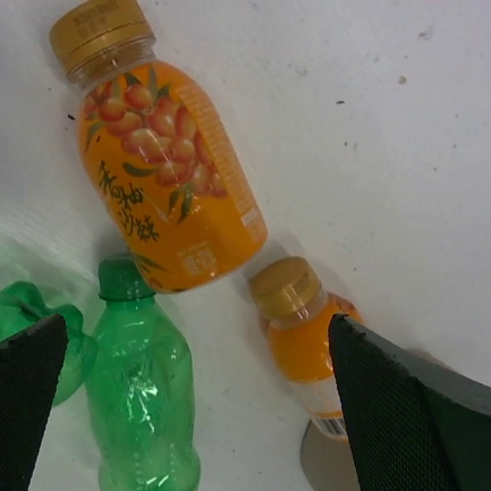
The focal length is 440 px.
The lateral move that lines the hand up with the orange bottle at (288,294) is 5.0 cm right.
